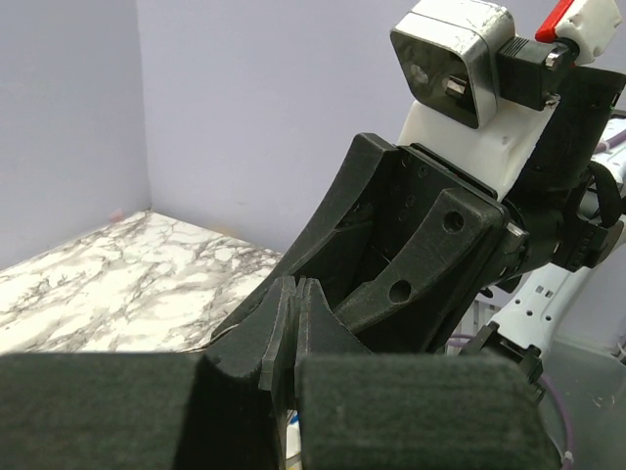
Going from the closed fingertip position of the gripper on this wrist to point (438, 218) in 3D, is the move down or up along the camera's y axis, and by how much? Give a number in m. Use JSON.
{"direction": "up", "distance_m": 0.027}

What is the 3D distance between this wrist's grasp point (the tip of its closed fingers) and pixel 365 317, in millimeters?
29

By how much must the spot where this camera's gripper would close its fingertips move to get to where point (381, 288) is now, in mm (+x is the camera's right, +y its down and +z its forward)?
(33, 0, 3)

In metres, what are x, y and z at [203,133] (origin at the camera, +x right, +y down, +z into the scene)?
(-0.243, -0.229, 0.826)

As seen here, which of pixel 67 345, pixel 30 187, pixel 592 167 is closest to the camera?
pixel 592 167

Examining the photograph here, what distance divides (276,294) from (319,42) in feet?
2.158

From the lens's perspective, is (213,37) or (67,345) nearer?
(67,345)

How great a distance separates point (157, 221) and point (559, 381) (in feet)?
2.768

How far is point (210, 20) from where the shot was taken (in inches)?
28.54

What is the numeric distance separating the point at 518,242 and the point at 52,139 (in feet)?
2.598

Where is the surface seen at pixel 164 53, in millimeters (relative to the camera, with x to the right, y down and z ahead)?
(-313, -384, 785)

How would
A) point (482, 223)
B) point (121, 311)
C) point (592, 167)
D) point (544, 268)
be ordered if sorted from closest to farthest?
point (482, 223)
point (592, 167)
point (544, 268)
point (121, 311)

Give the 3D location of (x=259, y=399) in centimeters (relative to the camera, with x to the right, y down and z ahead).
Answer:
(-0.9, 2.5, 6.0)

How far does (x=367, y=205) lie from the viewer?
0.174 m

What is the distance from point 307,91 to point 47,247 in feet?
1.904

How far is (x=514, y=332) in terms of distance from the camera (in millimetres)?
416

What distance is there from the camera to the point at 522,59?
0.125 m

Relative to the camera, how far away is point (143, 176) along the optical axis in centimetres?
91.1

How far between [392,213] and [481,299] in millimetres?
652

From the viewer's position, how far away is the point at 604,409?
550mm

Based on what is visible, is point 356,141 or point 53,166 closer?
point 356,141

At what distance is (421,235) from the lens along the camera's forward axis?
14.7cm

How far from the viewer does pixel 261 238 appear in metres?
0.877

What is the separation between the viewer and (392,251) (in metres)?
0.178

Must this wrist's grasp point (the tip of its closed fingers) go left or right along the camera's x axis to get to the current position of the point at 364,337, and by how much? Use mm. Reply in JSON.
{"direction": "right", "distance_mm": 28}

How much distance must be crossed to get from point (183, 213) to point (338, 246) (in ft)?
2.733

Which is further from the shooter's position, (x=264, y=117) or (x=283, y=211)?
(x=283, y=211)
